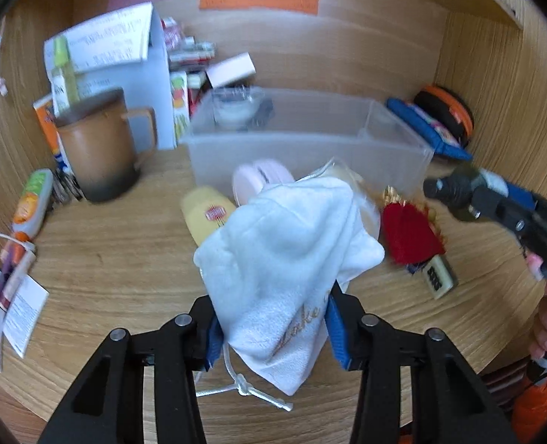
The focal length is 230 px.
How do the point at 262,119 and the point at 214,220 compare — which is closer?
the point at 214,220

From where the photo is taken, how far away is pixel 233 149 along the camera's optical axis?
190 mm

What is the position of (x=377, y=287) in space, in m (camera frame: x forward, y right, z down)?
(0.174, 0.087, 0.055)

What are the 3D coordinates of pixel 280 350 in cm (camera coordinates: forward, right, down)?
(9.5, 0.3, 6.0)

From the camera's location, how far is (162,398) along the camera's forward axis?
0.137ft

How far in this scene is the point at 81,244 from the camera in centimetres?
17.6

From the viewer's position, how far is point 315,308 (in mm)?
95

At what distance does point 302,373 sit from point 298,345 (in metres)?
0.018

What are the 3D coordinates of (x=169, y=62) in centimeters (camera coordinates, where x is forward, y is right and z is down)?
(23.0, -14.2, -21.3)

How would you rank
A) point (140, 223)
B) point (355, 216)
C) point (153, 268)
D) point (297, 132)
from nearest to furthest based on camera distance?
point (355, 216), point (153, 268), point (140, 223), point (297, 132)

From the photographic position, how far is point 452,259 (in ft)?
0.640

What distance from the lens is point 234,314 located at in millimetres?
86

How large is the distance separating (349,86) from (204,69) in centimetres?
29.4

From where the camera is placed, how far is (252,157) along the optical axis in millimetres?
199

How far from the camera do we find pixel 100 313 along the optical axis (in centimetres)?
13.5

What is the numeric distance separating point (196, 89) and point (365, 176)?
0.261 m

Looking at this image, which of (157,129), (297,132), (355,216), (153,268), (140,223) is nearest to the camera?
(355,216)

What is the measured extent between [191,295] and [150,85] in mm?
271

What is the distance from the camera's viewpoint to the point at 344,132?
0.346m

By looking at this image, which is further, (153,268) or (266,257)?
(153,268)

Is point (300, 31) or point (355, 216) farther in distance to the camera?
point (300, 31)

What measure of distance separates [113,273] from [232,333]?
0.480 feet
